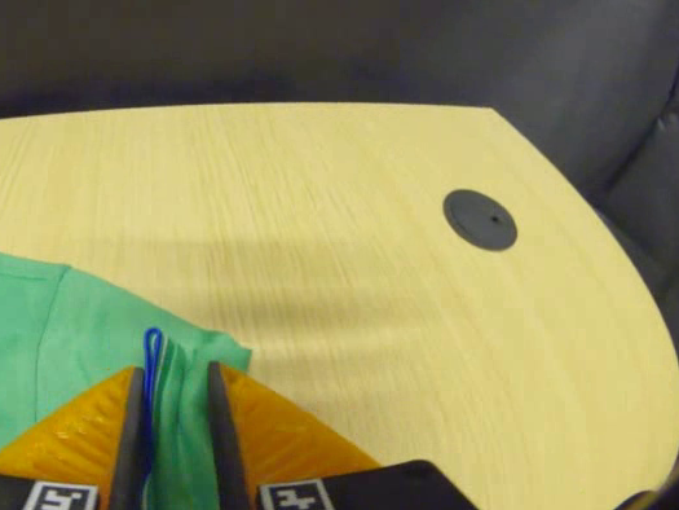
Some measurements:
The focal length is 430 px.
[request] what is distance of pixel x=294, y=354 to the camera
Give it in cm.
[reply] That's 16.6 cm.
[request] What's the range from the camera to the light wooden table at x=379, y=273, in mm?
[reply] Estimated at 207 mm.
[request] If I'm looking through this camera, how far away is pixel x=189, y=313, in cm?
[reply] About 16.3 cm.
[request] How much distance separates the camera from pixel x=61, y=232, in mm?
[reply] 168 mm from the camera.
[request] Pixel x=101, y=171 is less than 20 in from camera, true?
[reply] Yes
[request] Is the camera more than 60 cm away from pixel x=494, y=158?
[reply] No
